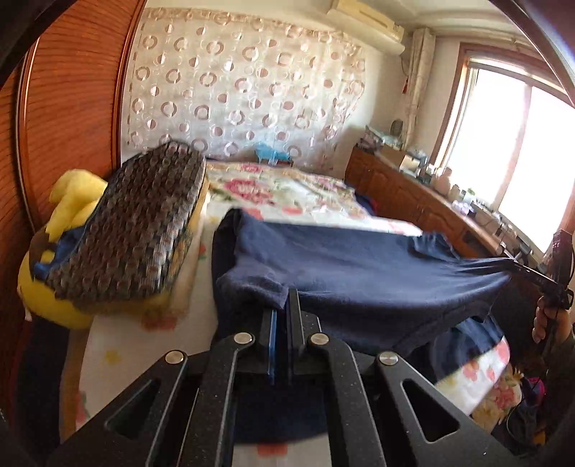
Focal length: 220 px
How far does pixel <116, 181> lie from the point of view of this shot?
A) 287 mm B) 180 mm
A) 287 mm

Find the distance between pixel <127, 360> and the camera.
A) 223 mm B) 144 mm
B) 144 mm

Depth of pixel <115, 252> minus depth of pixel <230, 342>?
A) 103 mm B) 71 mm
A) 103 mm

